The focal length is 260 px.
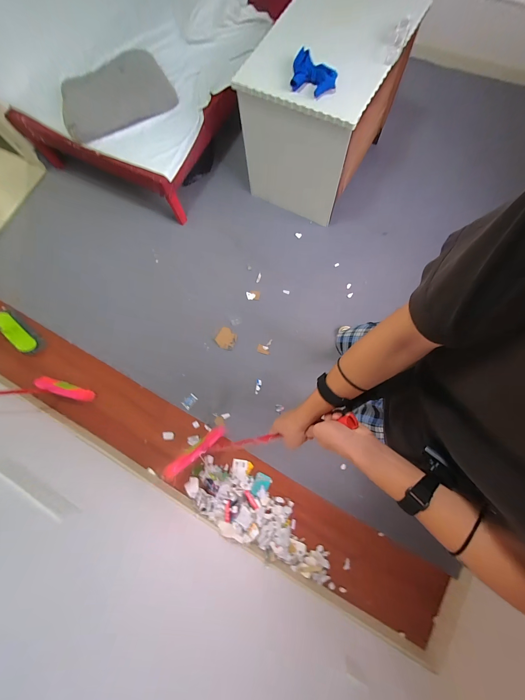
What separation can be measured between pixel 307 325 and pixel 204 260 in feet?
2.606

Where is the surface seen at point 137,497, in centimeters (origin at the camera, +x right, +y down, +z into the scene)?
(-56.4, 67.0, 117.8)

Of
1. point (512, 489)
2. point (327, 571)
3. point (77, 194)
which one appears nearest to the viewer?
point (512, 489)

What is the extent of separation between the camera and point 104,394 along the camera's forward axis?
154.5cm

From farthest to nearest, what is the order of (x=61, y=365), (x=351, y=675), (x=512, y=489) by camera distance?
(x=61, y=365) > (x=351, y=675) > (x=512, y=489)

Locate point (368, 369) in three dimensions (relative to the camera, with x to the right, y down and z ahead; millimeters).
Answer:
(162, 30, 400)

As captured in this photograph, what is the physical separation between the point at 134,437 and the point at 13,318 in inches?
47.33

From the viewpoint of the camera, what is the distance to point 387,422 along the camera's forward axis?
54.6 cm

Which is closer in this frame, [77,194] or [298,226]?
[77,194]

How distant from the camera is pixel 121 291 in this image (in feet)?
4.907

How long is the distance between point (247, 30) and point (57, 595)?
288.4 cm

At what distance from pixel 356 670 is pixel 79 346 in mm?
2006

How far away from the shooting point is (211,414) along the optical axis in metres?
1.481

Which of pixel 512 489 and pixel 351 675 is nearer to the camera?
pixel 512 489

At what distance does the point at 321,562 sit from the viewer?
1.263m

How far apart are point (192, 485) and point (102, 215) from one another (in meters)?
1.594

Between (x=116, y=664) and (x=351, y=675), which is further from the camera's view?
(x=351, y=675)

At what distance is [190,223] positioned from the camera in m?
1.896

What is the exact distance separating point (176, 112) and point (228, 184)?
698mm

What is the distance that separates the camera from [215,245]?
1.850 meters

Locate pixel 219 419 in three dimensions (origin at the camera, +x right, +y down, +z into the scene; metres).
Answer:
(-0.243, 0.391, 1.465)

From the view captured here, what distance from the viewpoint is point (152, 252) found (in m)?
1.654

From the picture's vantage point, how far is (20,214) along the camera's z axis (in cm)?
121.3
